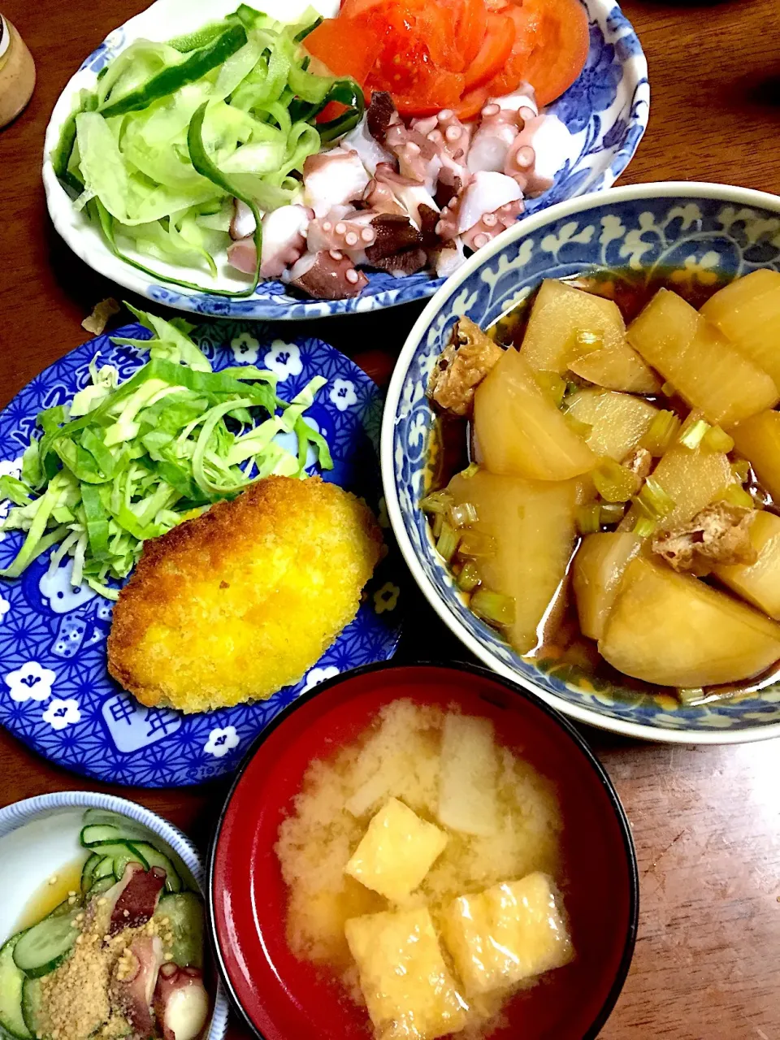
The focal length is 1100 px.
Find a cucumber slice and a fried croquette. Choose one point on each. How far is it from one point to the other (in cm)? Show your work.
Cucumber slice: at (183, 927), depth ≈ 30.2 cm
Fried croquette: at (244, 595), depth ≈ 32.6 cm
Offset across the image ≈ 9.0 cm
Depth offset = 32.6 − 30.2 = 2.4 cm
Distance = √(offset across the image² + depth offset²) = √(9.0² + 2.4²) = 9.3 cm
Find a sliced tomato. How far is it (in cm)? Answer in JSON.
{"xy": [492, 50], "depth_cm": 37.7}
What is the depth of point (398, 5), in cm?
37.2
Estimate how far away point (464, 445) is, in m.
0.309
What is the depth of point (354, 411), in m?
0.356
